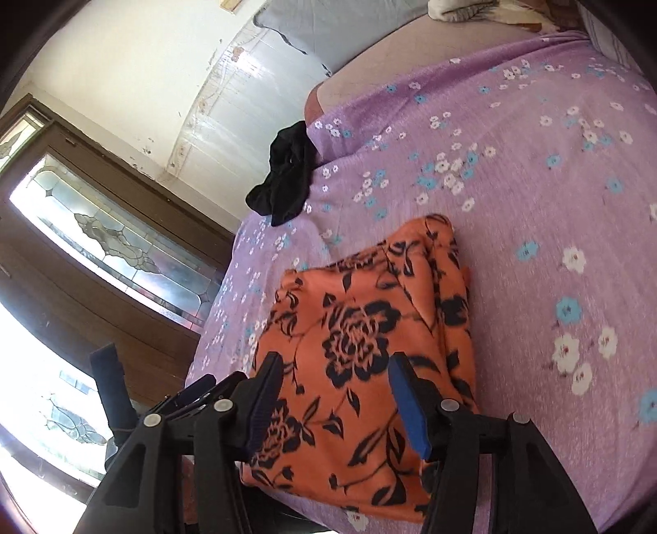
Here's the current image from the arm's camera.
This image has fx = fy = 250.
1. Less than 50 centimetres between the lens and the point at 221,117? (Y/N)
N
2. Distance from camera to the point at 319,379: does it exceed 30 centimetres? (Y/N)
N
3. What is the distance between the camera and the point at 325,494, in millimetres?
~127 millimetres
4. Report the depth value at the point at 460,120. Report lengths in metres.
~0.320 metres
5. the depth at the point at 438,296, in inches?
~6.7 inches
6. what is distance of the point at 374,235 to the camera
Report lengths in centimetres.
~33.8 centimetres
